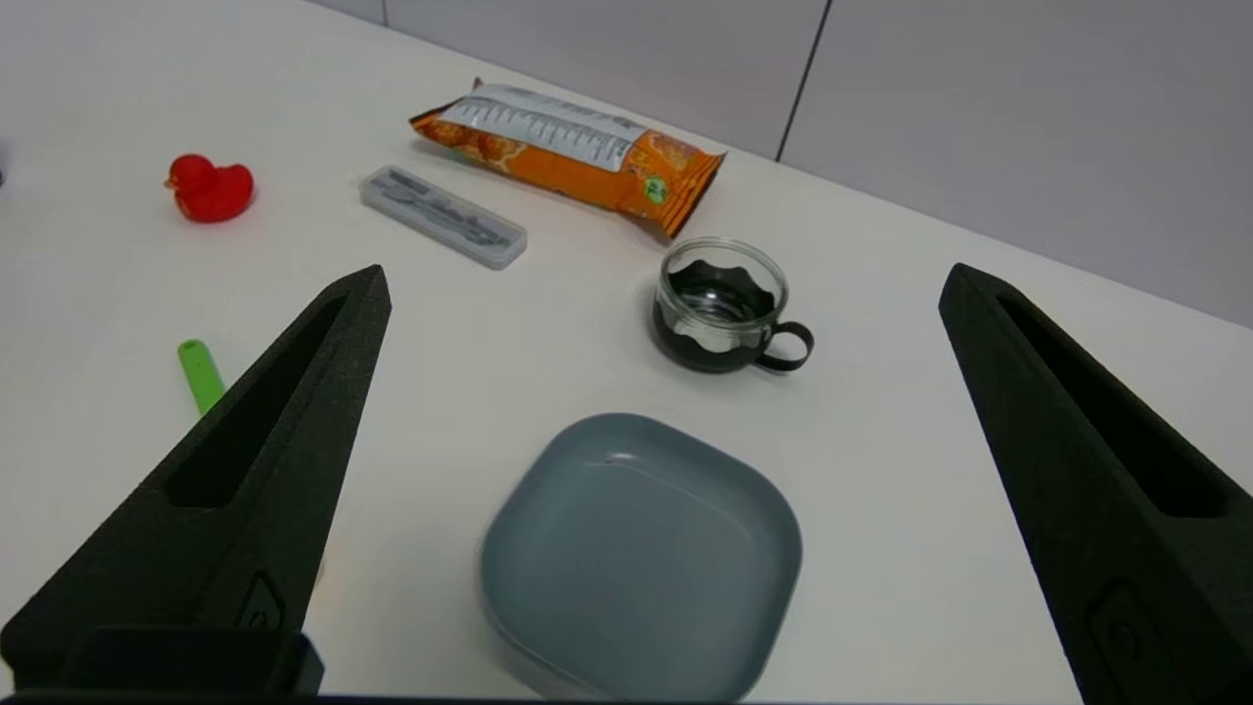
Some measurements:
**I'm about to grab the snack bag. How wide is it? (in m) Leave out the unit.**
0.068

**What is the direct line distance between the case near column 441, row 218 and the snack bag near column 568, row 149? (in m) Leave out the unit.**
0.102

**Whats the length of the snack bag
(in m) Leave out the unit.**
0.205

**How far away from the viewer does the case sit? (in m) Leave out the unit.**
0.491

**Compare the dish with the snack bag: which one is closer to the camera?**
dish

